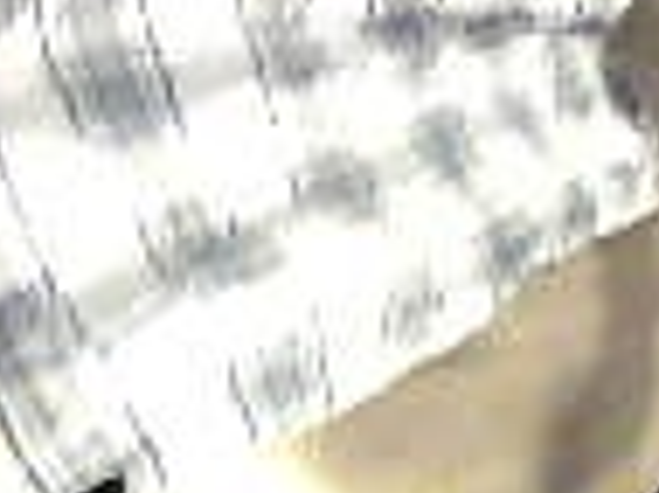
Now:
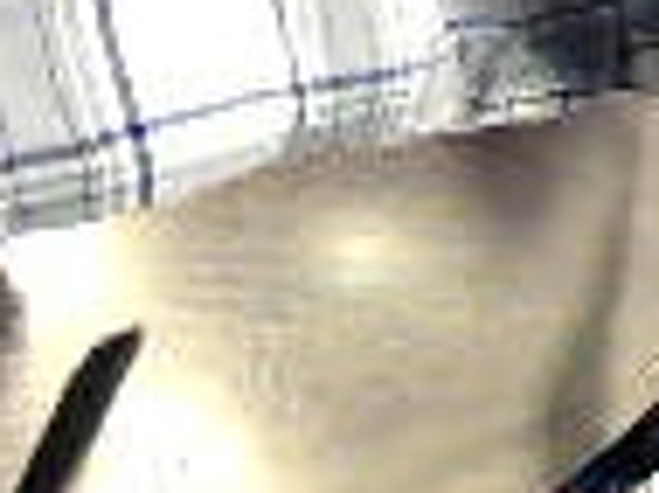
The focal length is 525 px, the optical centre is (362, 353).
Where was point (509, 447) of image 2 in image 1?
out of view
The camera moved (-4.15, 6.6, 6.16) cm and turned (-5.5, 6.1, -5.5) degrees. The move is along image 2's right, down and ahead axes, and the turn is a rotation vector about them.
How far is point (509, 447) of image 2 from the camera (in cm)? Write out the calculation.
Match in image 1: out of view, so can't triangulate
Depth by eye ≈ 29.3 cm
